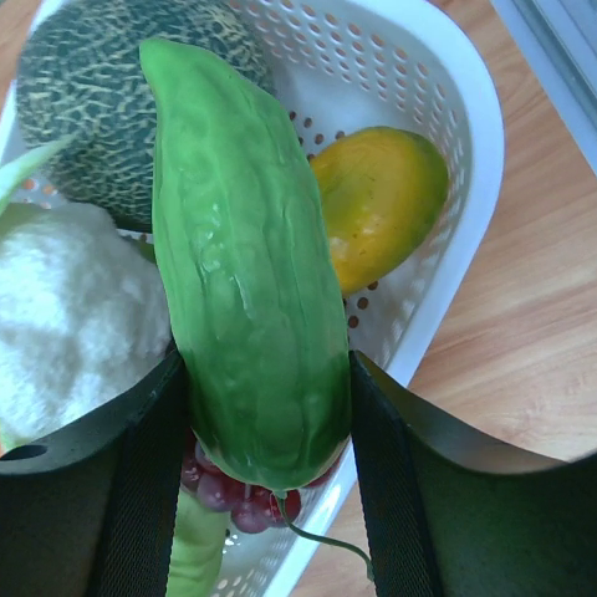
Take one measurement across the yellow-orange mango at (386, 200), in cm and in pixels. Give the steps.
Actual size ≈ 6.0 cm
Opposite edges: (370, 127), (400, 263)
Size in the image = √((400 - 370)² + (263 - 127)²) = 139 px
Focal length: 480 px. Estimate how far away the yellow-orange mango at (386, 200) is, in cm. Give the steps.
Distance from the camera = focal length × actual size / size in the image = 480 × 6.0 / 139 = 20.7 cm
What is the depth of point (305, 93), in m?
0.273
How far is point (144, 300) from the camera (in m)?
0.191
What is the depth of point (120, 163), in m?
0.191
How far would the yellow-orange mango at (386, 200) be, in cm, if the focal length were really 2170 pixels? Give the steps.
Distance from the camera = focal length × actual size / size in the image = 2170 × 6.0 / 139 = 93.7 cm
